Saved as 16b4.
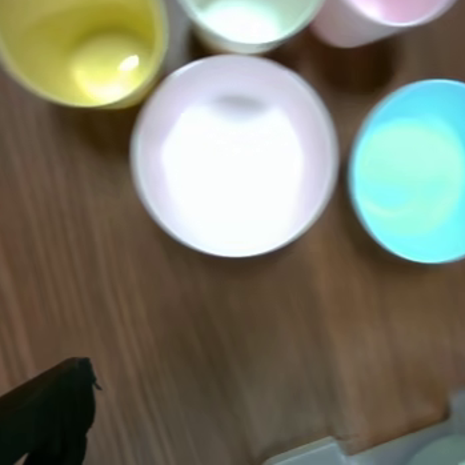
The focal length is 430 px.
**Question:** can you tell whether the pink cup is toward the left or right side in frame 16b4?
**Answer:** right

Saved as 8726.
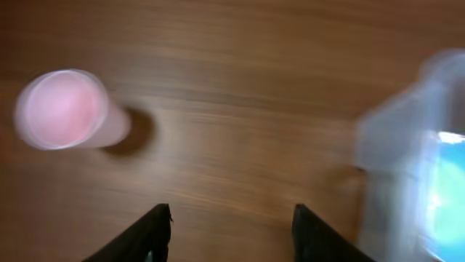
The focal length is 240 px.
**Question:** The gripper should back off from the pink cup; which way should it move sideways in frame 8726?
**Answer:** right

